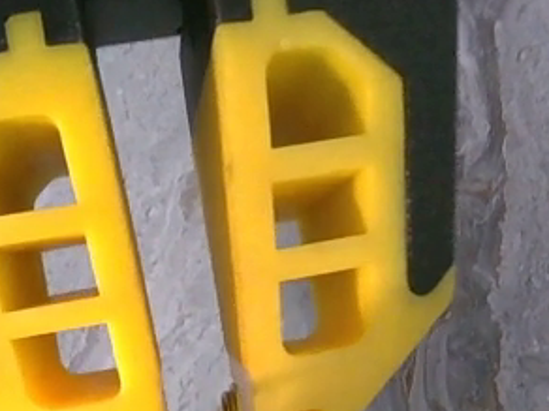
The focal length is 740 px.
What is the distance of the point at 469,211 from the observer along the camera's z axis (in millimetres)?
350

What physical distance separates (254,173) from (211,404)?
0.207 m

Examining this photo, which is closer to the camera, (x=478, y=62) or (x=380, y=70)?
(x=380, y=70)

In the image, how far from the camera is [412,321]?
0.298ft

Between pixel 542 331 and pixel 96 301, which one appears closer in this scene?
pixel 96 301

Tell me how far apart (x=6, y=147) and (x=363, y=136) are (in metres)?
0.040

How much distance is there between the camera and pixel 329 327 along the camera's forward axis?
96mm

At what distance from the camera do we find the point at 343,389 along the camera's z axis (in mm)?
90

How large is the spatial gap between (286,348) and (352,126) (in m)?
0.028

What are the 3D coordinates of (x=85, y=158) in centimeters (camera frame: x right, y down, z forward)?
(-2.0, -0.5, 7.7)

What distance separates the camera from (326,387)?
0.090 metres

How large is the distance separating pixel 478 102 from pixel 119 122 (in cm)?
18.4

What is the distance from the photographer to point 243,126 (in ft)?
0.264

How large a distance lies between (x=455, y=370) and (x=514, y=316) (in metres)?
0.042

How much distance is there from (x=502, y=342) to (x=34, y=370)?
271 millimetres

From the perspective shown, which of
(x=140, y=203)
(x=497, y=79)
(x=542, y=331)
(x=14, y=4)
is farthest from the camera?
(x=497, y=79)

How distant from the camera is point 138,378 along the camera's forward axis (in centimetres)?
8.4

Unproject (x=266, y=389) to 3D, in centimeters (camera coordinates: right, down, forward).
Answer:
(-0.1, 2.2, 8.7)

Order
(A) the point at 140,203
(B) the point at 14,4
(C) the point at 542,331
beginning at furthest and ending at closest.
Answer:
(C) the point at 542,331 → (A) the point at 140,203 → (B) the point at 14,4

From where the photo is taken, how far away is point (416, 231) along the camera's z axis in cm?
8.8

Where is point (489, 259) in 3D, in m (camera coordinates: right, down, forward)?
(0.098, 0.025, 0.339)

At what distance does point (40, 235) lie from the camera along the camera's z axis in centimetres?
7.8
